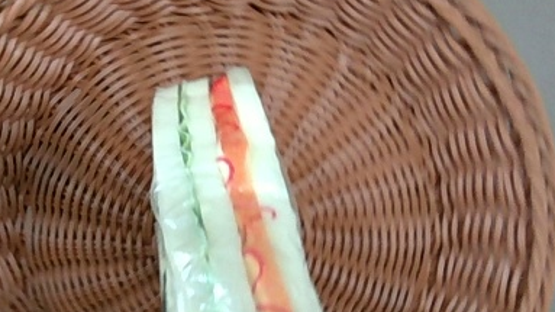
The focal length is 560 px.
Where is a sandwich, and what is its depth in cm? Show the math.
Position in the image: (232, 241)
Opposite edges: (160, 272), (300, 234)
Size in the image = sqrt((300 - 160)**2 + (272 - 234)**2) = 145 px
Physical size ~ 5.4 cm
Depth = focal length * physical size / size in the image = 560 * 5.4 / 145 = 20.9 cm
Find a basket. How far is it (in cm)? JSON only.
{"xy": [432, 145], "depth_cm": 28.2}
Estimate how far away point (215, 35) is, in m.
0.28
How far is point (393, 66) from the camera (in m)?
0.27
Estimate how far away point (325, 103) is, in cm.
28.1
